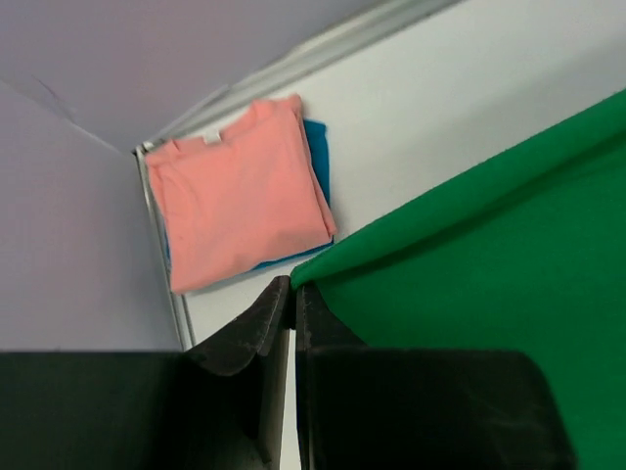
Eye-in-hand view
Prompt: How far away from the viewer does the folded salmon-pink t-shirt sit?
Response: 51.4 cm

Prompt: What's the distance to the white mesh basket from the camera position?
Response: I don't see a white mesh basket.

